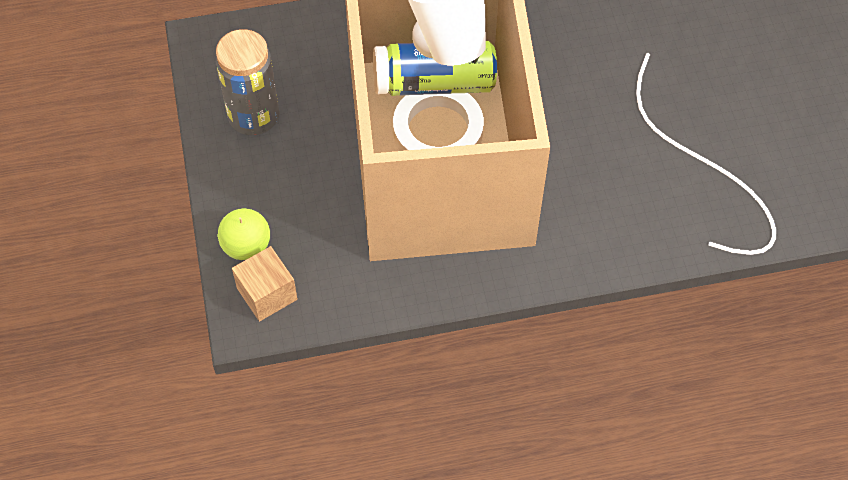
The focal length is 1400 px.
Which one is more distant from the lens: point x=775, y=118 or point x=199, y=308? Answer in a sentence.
Point x=199, y=308 is more distant.
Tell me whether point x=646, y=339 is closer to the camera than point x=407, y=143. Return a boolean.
False
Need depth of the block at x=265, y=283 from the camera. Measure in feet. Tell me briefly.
5.2 feet.
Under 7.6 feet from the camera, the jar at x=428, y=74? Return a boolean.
True
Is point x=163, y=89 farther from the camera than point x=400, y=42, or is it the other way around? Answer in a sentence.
My answer is point x=163, y=89.
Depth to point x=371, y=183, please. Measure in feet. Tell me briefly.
Maybe 5.0 feet.
